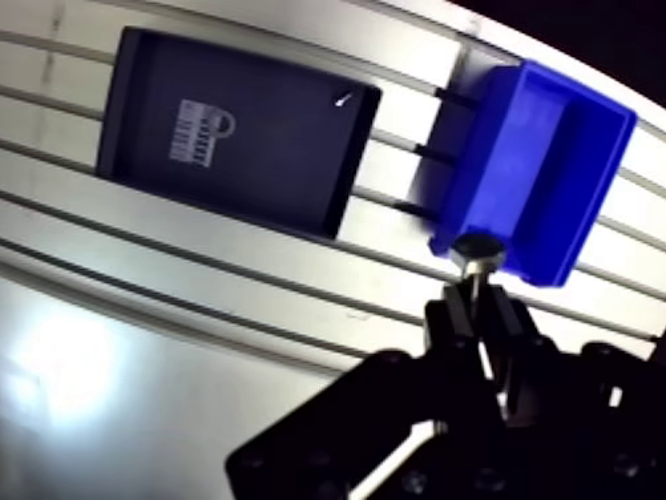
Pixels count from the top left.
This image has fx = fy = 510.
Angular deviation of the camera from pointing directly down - 20°
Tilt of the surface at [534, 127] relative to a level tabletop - 1°
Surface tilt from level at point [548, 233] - 83°
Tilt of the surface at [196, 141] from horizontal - 2°
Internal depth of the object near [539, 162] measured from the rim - 7 centimeters
